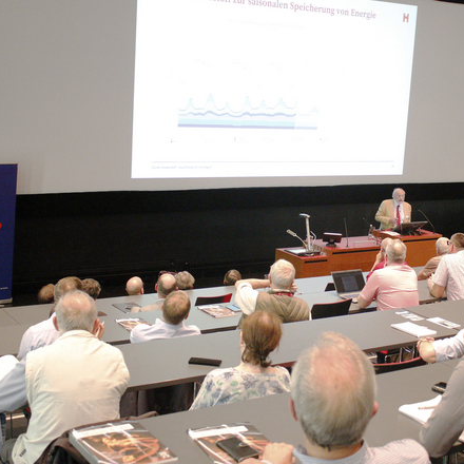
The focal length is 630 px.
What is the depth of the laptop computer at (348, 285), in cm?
553.5
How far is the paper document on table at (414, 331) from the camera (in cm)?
379.1
